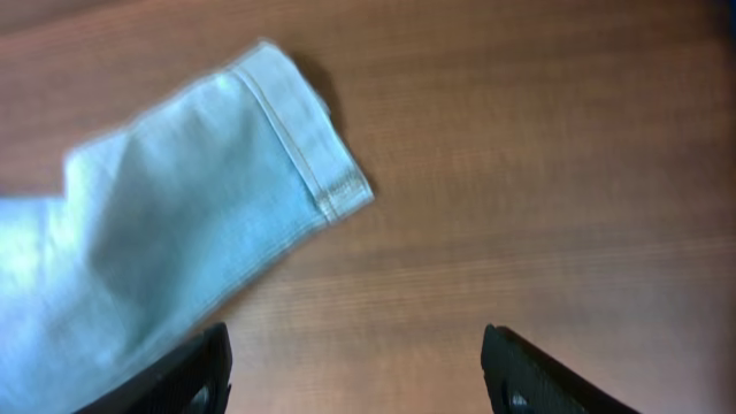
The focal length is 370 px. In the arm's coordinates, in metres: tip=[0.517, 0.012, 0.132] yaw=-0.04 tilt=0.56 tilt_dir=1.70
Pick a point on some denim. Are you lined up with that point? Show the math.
Denim: pixel (205, 185)
Going straight down, the gripper lands at: (388, 289)
Offset right in the picture ≈ -0.117 m
Offset up in the picture ≈ 0.063 m
Picture right, in the arm's axes = (cos(yaw), sin(yaw)) = (cos(-0.04), sin(-0.04)) = (0.999, -0.040)
Picture up, in the arm's axes = (-sin(yaw), cos(yaw)) = (0.040, 0.999)
Move = offset right × picture right + offset up × picture up = -0.117 × (0.999, -0.040) + 0.063 × (0.040, 0.999) = (-0.114, 0.068) m
Target = tip + move = (0.517, 0.012) + (-0.114, 0.068) = (0.403, 0.080) m
Distance to move = √((-0.114)² + 0.068²) = 0.133 m
Lined up (within 0.02 m)? 0.133 ≥ 0.02, so no
